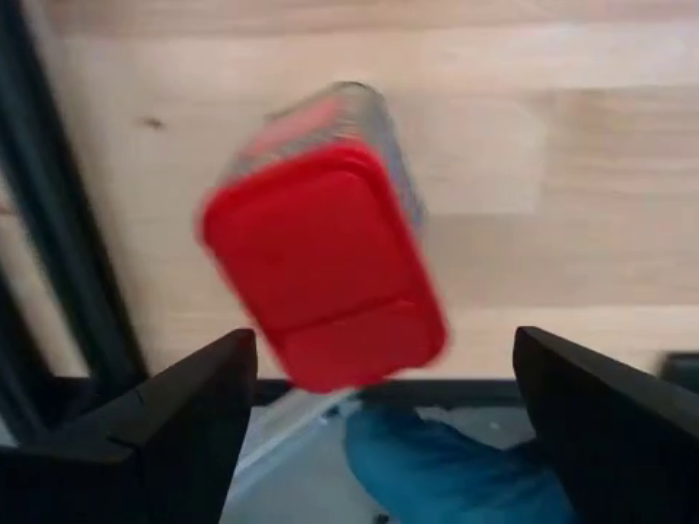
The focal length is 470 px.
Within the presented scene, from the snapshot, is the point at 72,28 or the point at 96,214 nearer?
the point at 72,28

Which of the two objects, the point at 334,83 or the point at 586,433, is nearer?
the point at 586,433

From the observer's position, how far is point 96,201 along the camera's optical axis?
0.666 ft

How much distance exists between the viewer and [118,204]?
7.99 inches

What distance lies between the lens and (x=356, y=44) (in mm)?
163

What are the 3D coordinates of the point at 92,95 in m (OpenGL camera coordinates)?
(-0.099, 0.064, -0.178)

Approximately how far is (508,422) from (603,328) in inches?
2.94

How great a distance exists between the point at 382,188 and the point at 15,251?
19.9cm

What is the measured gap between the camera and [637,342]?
0.223m

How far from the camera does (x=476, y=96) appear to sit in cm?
17.0

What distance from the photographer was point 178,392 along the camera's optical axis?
0.071m

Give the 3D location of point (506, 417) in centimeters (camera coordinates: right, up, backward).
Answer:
(8.4, -8.4, -25.5)

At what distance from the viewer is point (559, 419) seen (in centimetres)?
8.7

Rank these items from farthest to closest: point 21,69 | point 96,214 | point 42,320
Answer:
1. point 42,320
2. point 96,214
3. point 21,69

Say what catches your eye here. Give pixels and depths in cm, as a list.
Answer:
- red-lidded spice container (324, 262): 11.3 cm

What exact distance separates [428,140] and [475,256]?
5.6 centimetres

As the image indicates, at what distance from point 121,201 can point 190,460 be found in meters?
0.160

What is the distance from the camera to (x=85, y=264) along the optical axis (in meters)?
0.205
